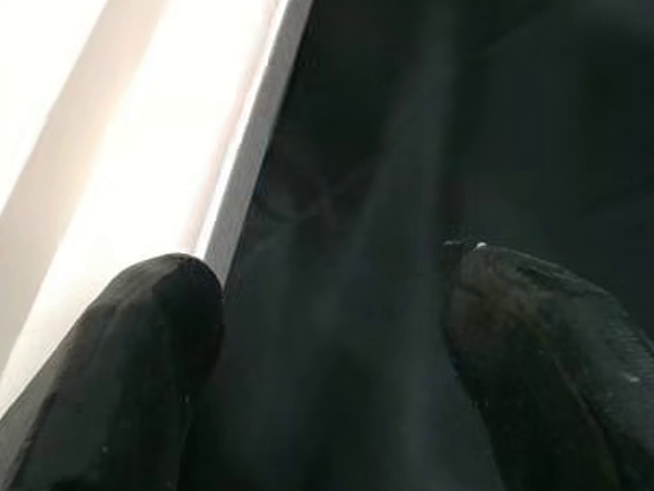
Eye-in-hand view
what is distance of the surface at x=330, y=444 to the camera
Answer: About 14.5 centimeters.
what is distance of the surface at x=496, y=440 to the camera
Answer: About 8.3 centimeters.
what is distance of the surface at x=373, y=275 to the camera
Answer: About 16.3 centimeters.
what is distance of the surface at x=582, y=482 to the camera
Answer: About 6.5 centimeters.
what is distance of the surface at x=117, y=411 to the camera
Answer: About 6.1 centimeters.
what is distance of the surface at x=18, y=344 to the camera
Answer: About 11.5 centimeters.
